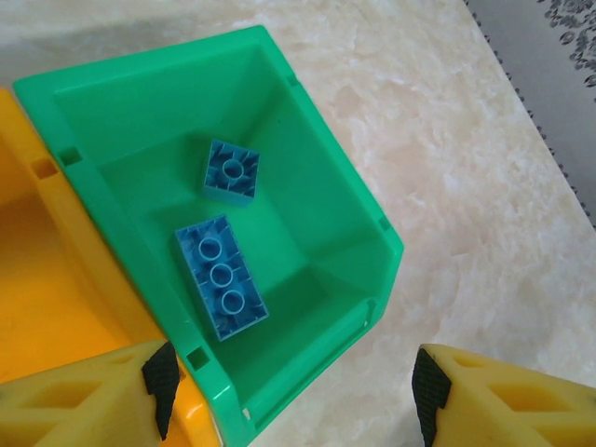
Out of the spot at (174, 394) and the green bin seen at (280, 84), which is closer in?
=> The spot at (174, 394).
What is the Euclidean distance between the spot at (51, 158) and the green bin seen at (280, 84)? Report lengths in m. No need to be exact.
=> About 0.11 metres.
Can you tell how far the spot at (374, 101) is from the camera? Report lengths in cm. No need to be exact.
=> About 33 centimetres.
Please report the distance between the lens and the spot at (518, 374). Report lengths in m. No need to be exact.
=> About 0.07 metres.
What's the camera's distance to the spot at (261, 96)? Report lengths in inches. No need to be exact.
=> About 8 inches.
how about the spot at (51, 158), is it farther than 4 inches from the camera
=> Yes.
